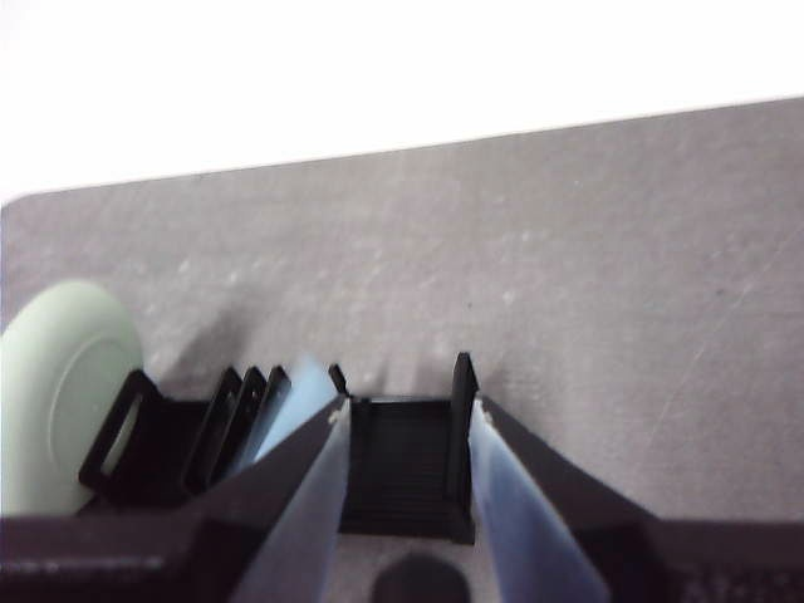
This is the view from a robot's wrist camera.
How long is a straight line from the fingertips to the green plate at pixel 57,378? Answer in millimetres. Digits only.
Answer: 372
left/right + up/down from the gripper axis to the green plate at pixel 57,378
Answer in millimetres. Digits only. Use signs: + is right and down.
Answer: -252, 127
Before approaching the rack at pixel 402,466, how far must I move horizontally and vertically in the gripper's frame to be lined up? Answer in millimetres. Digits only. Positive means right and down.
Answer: -7, 224
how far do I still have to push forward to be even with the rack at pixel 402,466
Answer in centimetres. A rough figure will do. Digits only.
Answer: 27
